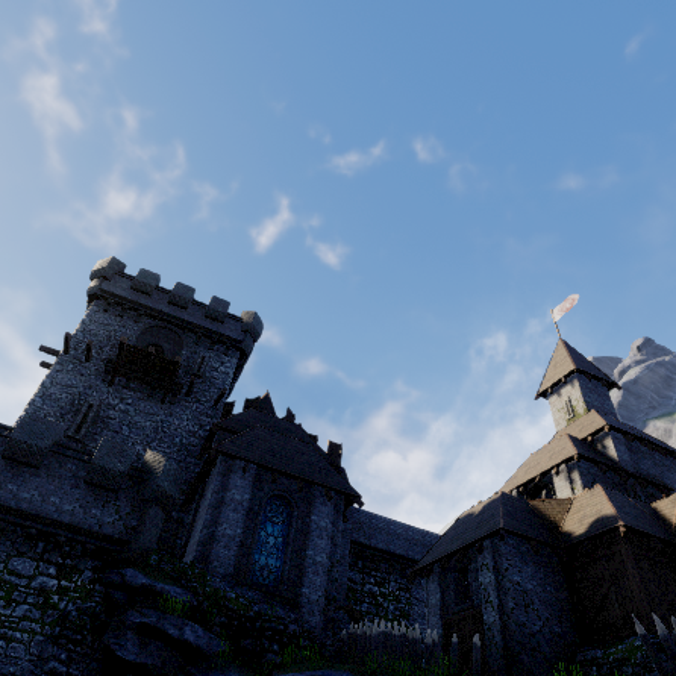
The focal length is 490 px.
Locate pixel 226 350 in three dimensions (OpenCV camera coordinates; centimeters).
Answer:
(-754, 95, 3155)

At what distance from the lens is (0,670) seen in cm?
1323

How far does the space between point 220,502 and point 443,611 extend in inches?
458

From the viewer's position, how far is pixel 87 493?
16992 mm

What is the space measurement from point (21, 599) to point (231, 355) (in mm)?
18867

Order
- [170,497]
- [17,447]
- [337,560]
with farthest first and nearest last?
[337,560] → [170,497] → [17,447]

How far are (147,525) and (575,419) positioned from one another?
30.9 meters

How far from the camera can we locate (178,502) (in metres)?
24.1

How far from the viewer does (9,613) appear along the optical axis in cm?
1414

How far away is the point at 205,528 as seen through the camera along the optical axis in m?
18.4

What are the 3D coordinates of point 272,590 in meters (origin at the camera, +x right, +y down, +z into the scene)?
(-2.59, 9.69, 17.97)

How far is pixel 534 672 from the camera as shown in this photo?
57.9ft

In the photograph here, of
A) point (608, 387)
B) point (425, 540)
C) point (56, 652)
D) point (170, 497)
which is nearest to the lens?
point (56, 652)

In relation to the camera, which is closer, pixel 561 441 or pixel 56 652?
pixel 56 652

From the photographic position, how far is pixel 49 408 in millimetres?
24091

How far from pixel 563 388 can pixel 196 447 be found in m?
28.0

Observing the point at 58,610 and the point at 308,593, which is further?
the point at 308,593

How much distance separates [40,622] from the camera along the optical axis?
565 inches

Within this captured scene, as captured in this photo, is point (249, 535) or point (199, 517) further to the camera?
point (199, 517)

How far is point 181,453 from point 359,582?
16164 millimetres

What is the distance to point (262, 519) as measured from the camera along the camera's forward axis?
20.1 meters

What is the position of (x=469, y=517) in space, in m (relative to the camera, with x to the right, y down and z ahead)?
(6.51, 9.24, 25.10)

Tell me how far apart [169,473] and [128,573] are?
13.2 ft
